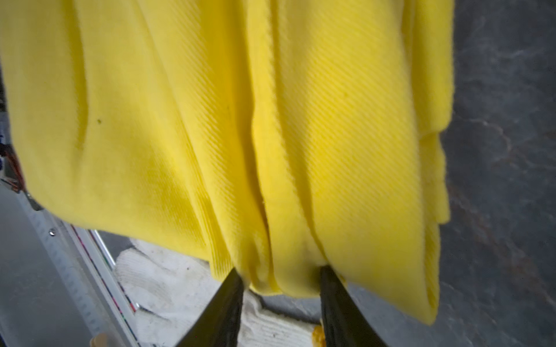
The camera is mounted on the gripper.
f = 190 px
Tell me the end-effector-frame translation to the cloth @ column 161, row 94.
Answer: I'd say 4.6 cm to the left, 7.9 cm up and 1.7 cm forward.
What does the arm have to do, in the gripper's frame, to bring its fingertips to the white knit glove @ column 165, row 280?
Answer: The fingertips will meet the white knit glove @ column 165, row 280 after a gripper-frame move of 10.0 cm to the left, 6.8 cm down and 4.8 cm forward.
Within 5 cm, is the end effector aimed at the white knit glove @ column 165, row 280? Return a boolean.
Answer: False
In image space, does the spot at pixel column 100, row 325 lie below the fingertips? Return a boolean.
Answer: True.
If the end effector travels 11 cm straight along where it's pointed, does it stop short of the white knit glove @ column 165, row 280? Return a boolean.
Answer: False
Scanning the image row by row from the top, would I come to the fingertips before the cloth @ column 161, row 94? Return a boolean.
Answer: False.
